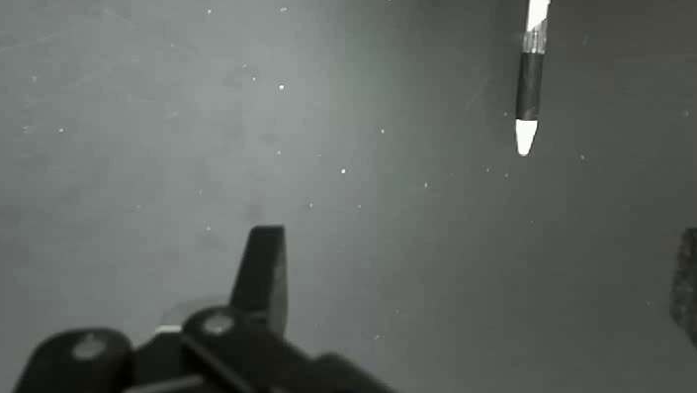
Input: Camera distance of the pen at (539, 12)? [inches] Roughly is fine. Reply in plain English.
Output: About 14 inches.
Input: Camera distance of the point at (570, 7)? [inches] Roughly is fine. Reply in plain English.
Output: About 14 inches.
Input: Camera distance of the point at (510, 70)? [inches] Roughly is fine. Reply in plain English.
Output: About 15 inches.
